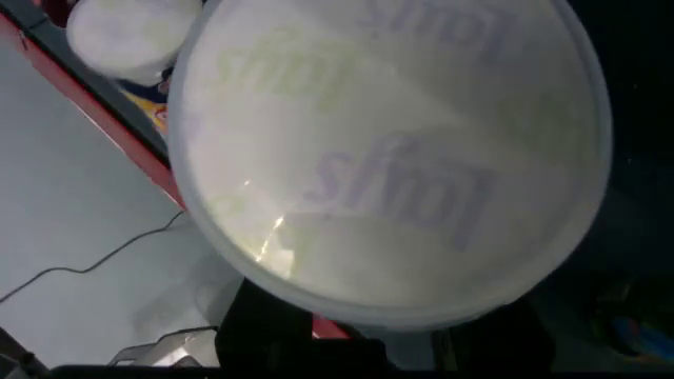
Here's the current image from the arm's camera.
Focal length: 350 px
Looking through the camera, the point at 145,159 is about 38.7 cm away.
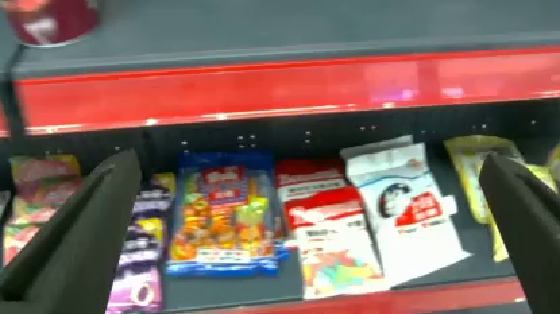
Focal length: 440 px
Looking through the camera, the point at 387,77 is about 33.9 cm away.
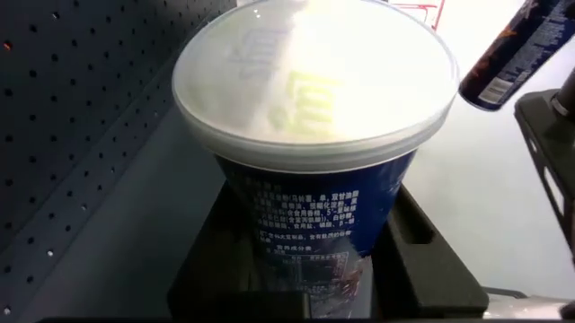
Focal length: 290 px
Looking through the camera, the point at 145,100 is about 38.2 cm away.
